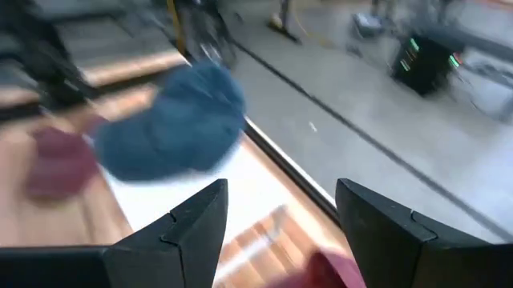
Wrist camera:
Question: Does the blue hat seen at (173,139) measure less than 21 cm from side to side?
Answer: Yes.

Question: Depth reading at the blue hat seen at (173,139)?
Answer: Around 40.2 cm.

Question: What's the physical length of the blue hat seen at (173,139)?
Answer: Around 24.9 cm.

